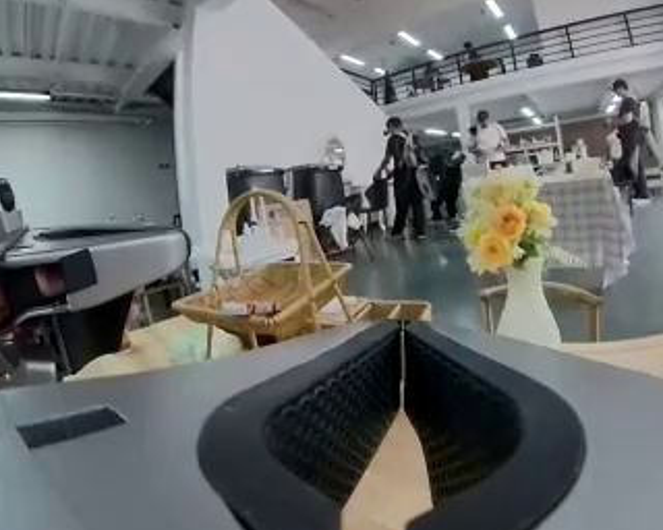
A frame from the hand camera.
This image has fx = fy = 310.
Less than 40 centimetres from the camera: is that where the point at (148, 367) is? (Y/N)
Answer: N
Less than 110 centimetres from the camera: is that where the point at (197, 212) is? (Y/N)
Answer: N
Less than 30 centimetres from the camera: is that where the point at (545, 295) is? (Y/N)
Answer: N
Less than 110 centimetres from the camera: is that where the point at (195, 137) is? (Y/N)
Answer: N
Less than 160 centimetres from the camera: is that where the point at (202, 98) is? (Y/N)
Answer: N
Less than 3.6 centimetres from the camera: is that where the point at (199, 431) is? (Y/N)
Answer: N
